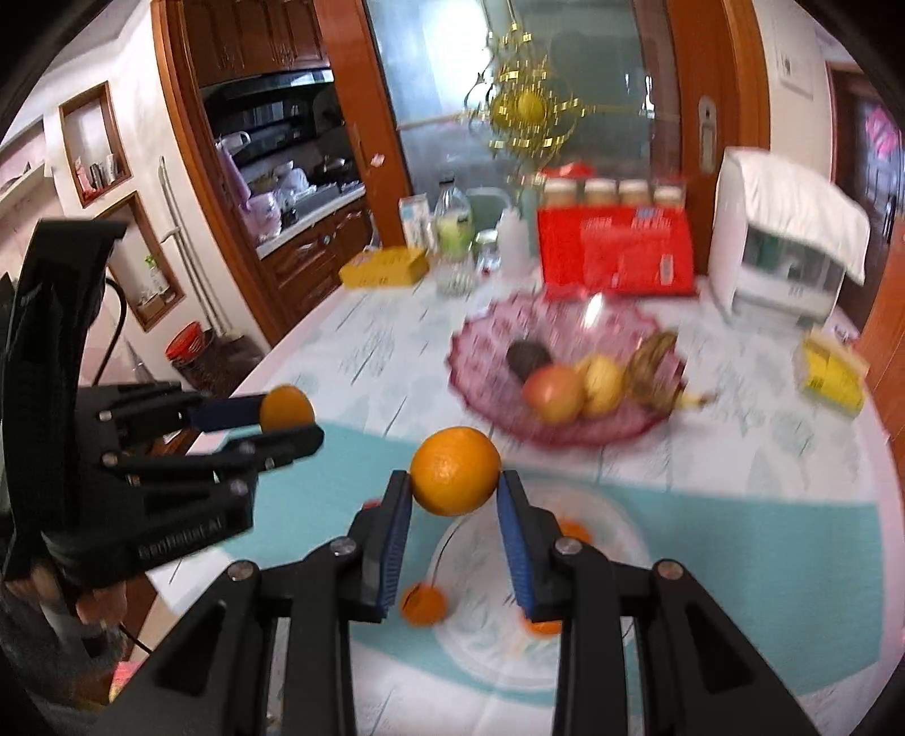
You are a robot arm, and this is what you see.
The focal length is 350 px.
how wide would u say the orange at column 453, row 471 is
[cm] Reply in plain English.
Measured across, the orange at column 453, row 471 comes to 3.2 cm.
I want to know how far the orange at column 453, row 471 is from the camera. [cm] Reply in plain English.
The camera is separated from the orange at column 453, row 471 by 11.4 cm.
